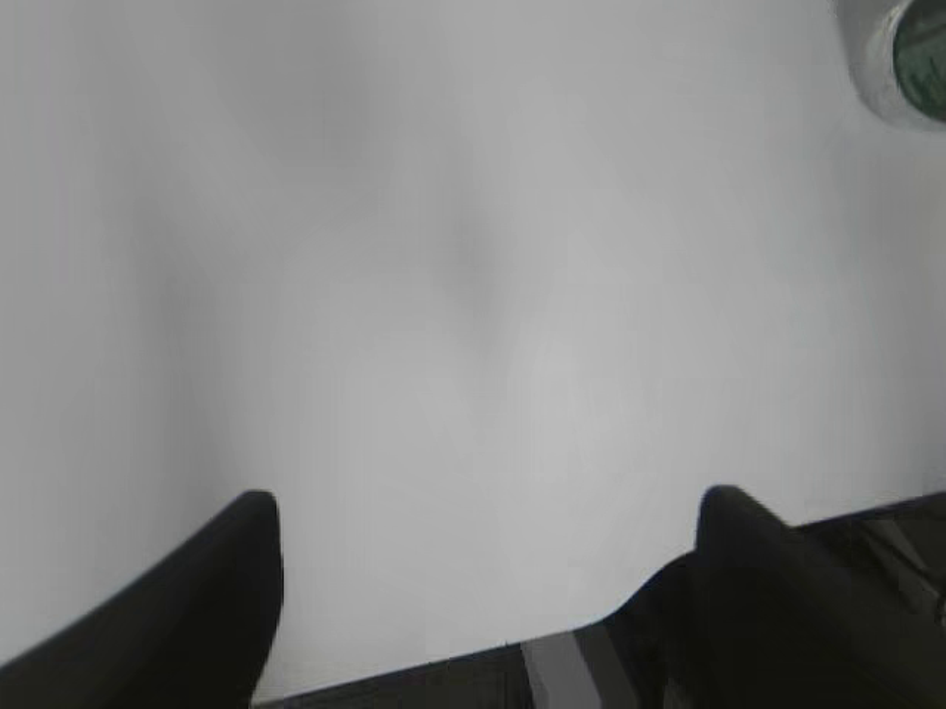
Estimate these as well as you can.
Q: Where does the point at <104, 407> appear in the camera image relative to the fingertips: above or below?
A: The point at <104, 407> appears above the fingertips in the camera image.
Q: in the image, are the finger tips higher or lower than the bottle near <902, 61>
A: The finger tips are lower in the image.
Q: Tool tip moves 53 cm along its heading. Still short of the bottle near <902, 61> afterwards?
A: no
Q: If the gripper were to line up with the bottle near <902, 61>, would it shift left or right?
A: My answer: right.
